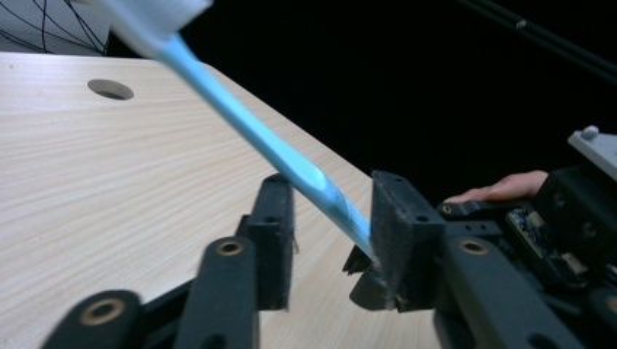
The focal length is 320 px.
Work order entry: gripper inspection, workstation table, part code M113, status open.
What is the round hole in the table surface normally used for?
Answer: Such a hole is normally used for passing cables through a table.
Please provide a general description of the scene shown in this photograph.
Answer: A dark mechanical gripper is positioned over a pale, wood-grained surface, with a light blue rod-like object passing diagonally between its fingers. Part of a person's hand is visible at the right beside some dark equipment. The background is largely black, with some thin cables in the upper left corner.
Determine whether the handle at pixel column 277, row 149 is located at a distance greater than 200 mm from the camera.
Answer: No.
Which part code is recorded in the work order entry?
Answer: The recorded part code is M113.
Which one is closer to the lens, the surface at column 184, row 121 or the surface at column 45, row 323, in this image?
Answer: The surface at column 45, row 323.
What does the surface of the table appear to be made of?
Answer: It appears to be made of wood or a wood-effect laminate.
